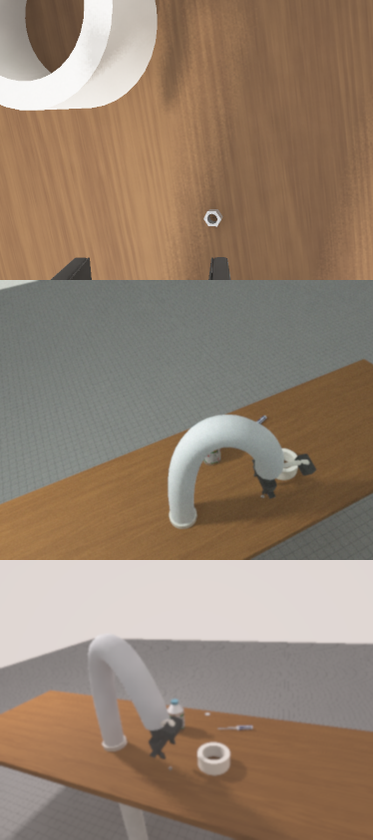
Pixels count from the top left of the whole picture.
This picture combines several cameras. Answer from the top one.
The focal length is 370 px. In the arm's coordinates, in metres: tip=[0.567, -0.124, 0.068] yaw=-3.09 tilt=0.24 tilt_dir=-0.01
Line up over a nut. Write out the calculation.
Nut: pixel (210, 220)
Where the gripper would land: (199, 227)
Gap right in the picture ≈ 0.007 m
Gap up in the picture ≈ 0.006 m
Picture right, in the arm's axes = (cos(yaw), sin(yaw)) = (cos(-3.09), sin(-3.09)) = (-0.999, -0.052)
Picture up, in the arm's axes = (-sin(yaw), cos(yaw)) = (0.052, -0.999)
Move = gap right × picture right + gap up × picture up = 0.007 × (-0.999, -0.052) + 0.006 × (0.052, -0.999) = (-0.007, -0.006) m
Goal = tip + move = (0.567, -0.124) + (-0.007, -0.006) = (0.560, -0.130) m
Length of the move = √((-0.007)² + (-0.006)²) = 0.009 m
Lined up to begin with (within 0.02 m)? 0.009 < 0.02, so yes
